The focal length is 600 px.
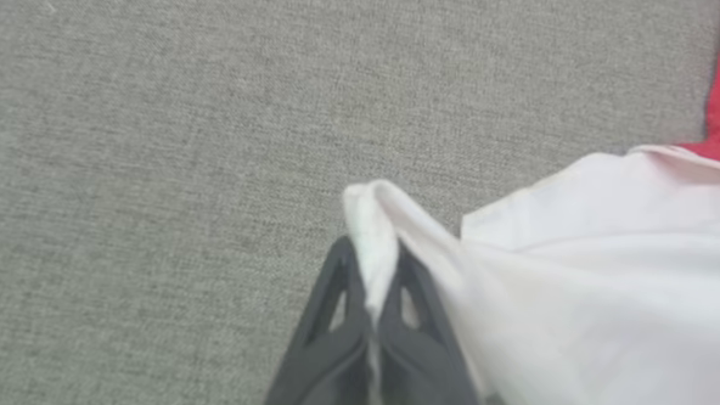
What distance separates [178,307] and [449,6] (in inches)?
5.84

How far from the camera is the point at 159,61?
0.632 feet

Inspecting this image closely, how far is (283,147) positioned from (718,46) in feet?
0.606

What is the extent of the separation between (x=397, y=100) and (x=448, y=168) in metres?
0.030

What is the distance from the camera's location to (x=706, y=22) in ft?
0.794

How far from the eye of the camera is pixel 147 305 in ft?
0.486

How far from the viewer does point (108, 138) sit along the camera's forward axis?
0.174 metres

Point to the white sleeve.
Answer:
(636, 336)

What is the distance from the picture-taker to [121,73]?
0.188 m

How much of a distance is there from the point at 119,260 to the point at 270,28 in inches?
3.75

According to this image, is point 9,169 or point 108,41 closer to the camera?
point 9,169

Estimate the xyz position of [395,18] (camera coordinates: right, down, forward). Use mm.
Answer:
(13, -67, 217)

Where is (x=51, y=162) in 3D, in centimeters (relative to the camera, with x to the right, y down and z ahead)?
(-8.4, -1.1, 16.8)

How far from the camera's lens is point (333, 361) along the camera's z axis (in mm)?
76

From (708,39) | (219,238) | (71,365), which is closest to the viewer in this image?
(71,365)

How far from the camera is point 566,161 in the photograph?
0.612 ft

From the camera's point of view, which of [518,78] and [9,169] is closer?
[9,169]

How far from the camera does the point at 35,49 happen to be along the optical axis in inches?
7.51
